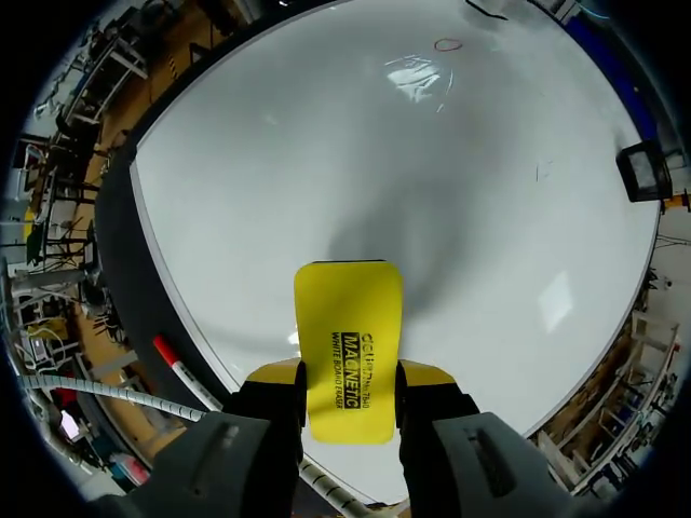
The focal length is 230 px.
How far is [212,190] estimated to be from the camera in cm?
16.0

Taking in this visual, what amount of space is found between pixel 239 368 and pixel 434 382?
6.55 inches

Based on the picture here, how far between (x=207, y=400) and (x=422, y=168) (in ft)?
0.962

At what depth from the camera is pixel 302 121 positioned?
0.497ft

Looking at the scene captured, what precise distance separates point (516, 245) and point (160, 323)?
1.156ft

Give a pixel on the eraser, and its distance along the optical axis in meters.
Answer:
(348, 344), 0.091 meters

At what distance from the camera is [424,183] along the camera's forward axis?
14.8 cm

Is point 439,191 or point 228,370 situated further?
point 228,370

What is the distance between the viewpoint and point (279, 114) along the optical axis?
15.2 centimetres

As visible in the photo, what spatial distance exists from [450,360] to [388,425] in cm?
8.6

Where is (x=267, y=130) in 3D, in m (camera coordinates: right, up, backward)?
(-0.069, 0.110, -0.154)

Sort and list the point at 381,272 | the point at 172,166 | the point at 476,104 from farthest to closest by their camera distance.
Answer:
the point at 172,166 > the point at 476,104 > the point at 381,272

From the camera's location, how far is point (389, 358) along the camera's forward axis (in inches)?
3.57

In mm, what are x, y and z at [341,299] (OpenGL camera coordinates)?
(-4, -14, -90)

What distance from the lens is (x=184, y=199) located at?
6.43 inches

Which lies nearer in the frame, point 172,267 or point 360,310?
point 360,310

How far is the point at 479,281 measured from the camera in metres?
0.149

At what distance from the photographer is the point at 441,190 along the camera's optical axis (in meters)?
0.148
